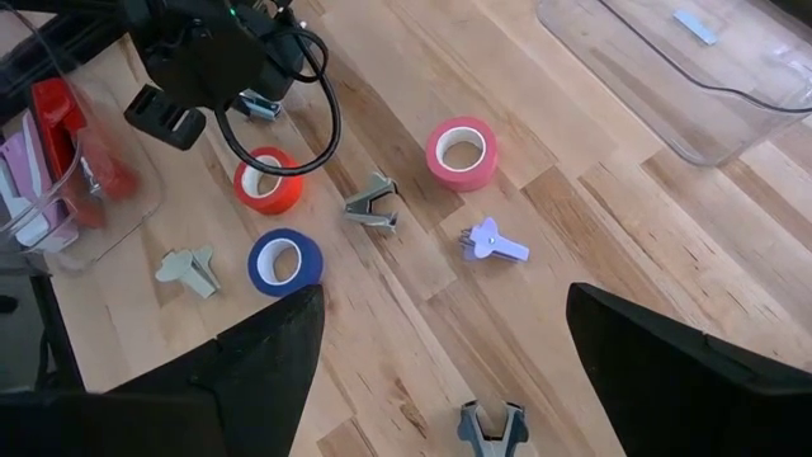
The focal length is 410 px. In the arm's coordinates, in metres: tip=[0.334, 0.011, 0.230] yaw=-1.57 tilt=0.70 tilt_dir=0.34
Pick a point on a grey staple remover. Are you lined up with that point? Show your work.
Grey staple remover: at (514, 432)
Spot straight below the gripper: (508, 335)
Offset right in the picture: about 0.002 m
Offset up in the picture: about -0.069 m
Picture right, in the arm's axes = (cos(yaw), sin(yaw)) = (cos(-1.57), sin(-1.57)) = (0.001, -1.000)
Picture up, in the arm's axes = (-sin(yaw), cos(yaw)) = (1.000, 0.001)
Move = offset right * picture right + offset up * picture up = 0.002 * (0.001, -1.000) + (-0.069) * (1.000, 0.001) = (-0.069, -0.002) m
New position = tip + move = (0.334, 0.011) + (-0.069, -0.002) = (0.265, 0.009) m
Length of the move = sqrt((-0.069)^2 + (-0.002)^2) = 0.069 m
Lined up (within 0.02 m)? 0.069 >= 0.02, so no
